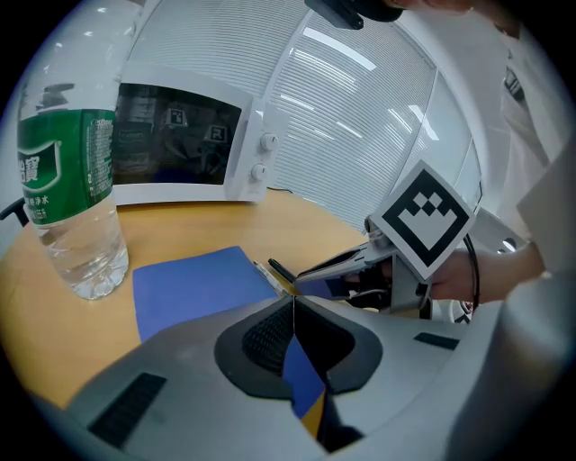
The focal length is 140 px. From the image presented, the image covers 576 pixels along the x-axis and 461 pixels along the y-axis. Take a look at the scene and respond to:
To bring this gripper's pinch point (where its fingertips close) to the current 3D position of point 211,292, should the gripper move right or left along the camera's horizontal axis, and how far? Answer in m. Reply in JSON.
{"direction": "left", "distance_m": 0.096}

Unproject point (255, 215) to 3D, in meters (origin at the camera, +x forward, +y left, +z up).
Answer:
(0.329, 0.087, 0.036)

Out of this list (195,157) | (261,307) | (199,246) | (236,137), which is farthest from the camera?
(236,137)

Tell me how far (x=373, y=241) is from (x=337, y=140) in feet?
2.782

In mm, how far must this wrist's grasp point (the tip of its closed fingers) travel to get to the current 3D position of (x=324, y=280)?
38

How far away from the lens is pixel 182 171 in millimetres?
204

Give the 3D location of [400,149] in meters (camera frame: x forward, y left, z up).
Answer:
(0.779, -0.836, 0.614)

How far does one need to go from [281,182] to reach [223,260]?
71.3cm

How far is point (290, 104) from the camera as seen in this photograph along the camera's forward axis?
0.581m

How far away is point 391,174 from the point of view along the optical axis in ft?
2.882

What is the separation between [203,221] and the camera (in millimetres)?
234

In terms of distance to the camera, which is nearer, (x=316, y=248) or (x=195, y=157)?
(x=195, y=157)

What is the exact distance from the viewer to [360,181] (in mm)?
877

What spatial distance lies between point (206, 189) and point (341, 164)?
0.817 m

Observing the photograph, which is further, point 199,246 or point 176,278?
point 199,246

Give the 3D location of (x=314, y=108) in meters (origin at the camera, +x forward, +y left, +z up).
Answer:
(0.606, -0.136, 0.684)

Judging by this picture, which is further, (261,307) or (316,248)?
(316,248)

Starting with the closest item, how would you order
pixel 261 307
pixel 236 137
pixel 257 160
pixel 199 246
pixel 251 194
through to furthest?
pixel 261 307 < pixel 199 246 < pixel 236 137 < pixel 257 160 < pixel 251 194

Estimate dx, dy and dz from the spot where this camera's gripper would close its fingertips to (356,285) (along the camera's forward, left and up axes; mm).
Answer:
(10, -57, -1)

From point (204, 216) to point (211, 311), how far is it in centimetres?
19.5

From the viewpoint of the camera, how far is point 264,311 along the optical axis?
7.6 centimetres

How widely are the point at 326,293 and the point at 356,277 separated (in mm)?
39

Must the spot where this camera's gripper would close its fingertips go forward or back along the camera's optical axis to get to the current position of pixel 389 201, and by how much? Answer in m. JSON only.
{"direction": "back", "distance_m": 0.023}

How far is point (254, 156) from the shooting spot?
0.921 ft

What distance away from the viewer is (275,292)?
0.166 metres

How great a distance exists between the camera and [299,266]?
0.231 meters

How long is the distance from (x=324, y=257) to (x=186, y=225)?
10.82 inches
